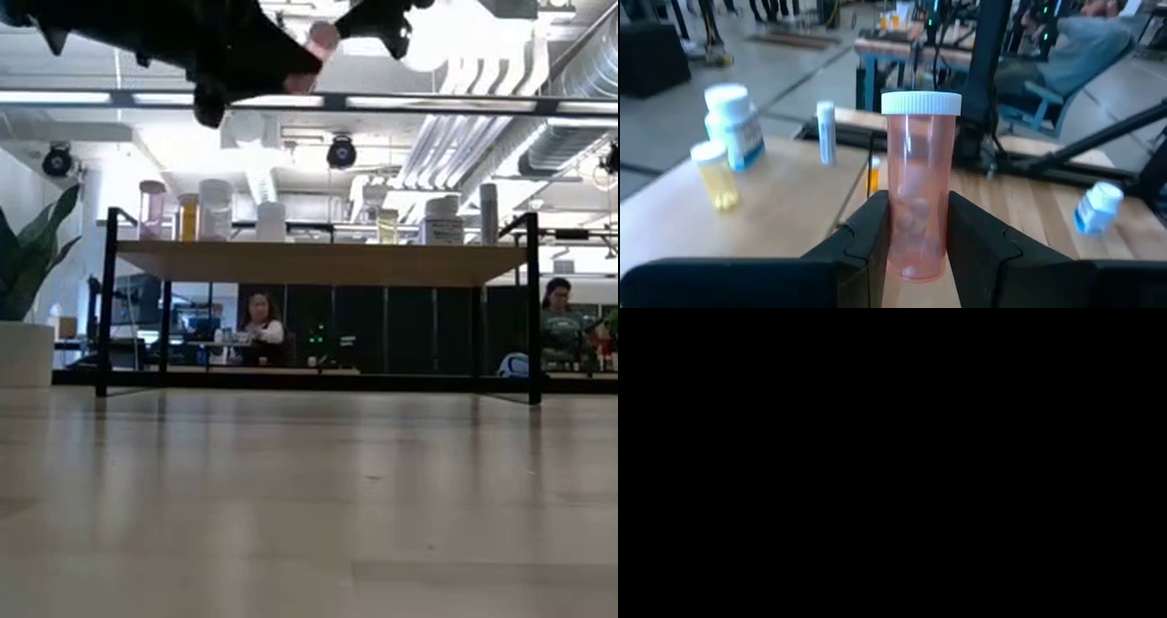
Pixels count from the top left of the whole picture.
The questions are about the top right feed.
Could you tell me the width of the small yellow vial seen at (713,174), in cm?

2.5 centimetres

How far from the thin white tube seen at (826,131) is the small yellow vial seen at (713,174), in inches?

4.6 inches

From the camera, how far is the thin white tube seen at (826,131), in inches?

12.3 inches

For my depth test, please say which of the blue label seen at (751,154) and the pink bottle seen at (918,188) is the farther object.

the blue label

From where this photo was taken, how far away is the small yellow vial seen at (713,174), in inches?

9.6 inches

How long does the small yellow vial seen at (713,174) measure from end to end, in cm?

6.8 centimetres

